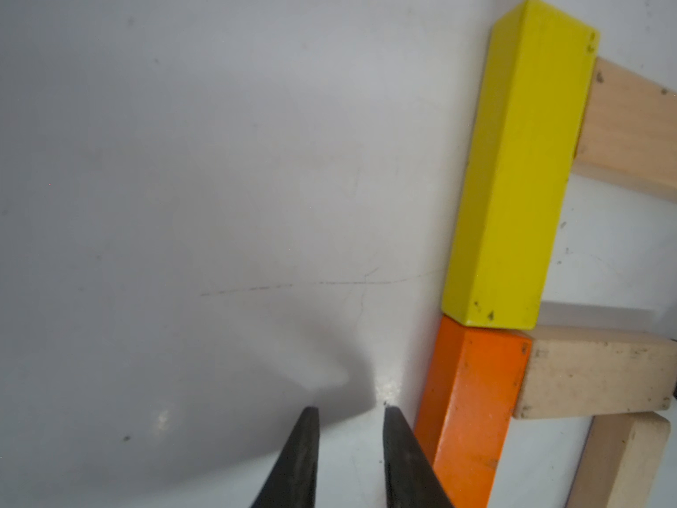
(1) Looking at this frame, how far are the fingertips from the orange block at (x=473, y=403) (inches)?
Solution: 1.6 in.
